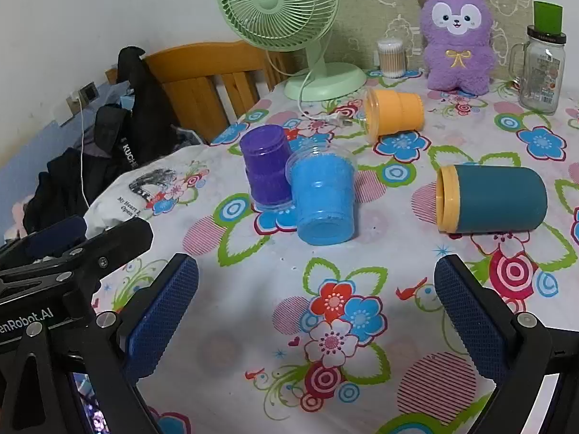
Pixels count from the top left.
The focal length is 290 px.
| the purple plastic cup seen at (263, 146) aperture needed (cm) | 4.5 |
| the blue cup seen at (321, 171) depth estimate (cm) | 27.9 |
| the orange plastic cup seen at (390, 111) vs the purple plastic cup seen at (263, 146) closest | purple plastic cup |
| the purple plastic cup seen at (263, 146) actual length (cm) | 9.4 |
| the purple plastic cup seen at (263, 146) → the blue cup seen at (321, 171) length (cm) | 7.3 |
